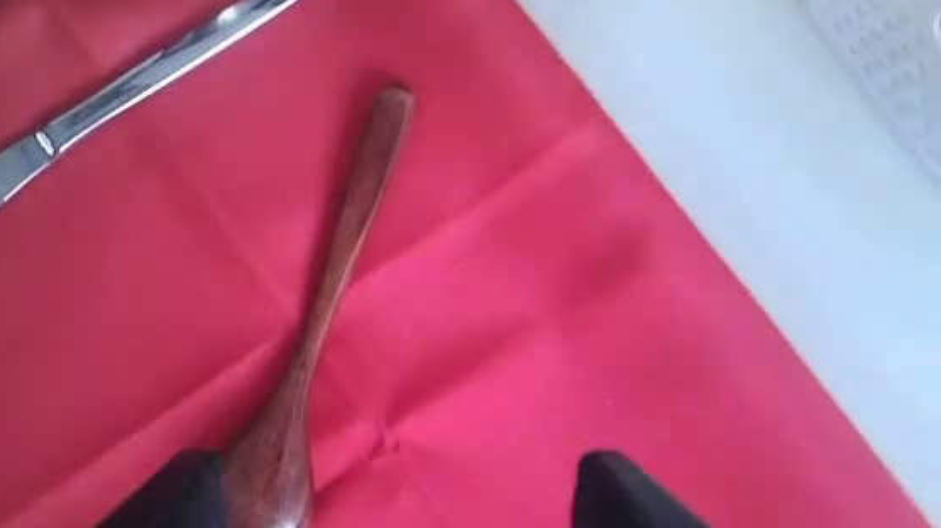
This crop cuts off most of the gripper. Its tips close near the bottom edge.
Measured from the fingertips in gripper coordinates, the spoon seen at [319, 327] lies 1.0 inches to the left, 1.6 inches down and 6.2 inches forward.
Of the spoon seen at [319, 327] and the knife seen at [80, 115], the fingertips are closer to the spoon.
